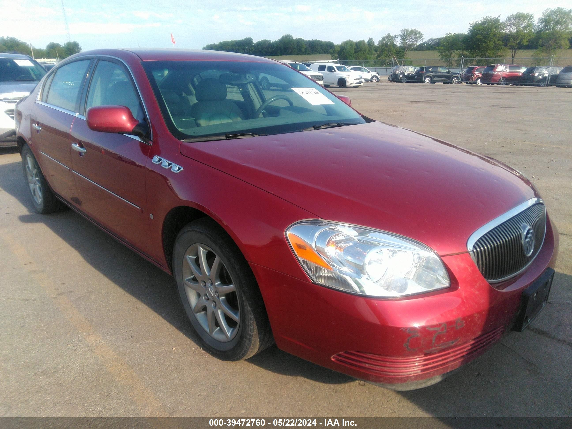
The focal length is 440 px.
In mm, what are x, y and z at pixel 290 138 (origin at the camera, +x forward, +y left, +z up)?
(2656, -27, 459)

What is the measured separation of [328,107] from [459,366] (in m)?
2.16

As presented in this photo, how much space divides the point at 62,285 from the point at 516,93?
24458mm

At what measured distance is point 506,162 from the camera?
6625mm

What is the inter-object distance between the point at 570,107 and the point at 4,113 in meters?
16.7

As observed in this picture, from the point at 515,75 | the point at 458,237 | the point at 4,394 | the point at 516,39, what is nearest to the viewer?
the point at 458,237

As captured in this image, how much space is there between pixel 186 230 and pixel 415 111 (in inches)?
507

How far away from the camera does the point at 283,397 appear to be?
84.3 inches

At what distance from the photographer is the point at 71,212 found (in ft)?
16.0

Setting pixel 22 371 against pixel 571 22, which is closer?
pixel 22 371

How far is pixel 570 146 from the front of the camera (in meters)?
8.04

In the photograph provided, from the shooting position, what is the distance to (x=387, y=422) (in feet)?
6.52

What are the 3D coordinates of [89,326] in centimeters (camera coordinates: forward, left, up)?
(273, 121, -69)

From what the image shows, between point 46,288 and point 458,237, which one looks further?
point 46,288

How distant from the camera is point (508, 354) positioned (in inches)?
95.5

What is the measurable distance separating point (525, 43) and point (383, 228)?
241 feet

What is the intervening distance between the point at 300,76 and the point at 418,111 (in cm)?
1127

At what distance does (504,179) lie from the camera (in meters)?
2.43

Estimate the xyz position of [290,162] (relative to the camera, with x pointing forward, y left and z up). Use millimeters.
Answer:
(2258, -25, 267)

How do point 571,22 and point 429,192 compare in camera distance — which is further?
point 571,22

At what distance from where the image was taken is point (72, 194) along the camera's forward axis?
148 inches

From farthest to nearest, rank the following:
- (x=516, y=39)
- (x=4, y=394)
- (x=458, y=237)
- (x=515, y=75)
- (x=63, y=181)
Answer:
1. (x=516, y=39)
2. (x=515, y=75)
3. (x=63, y=181)
4. (x=4, y=394)
5. (x=458, y=237)

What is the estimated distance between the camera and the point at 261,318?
82.4 inches
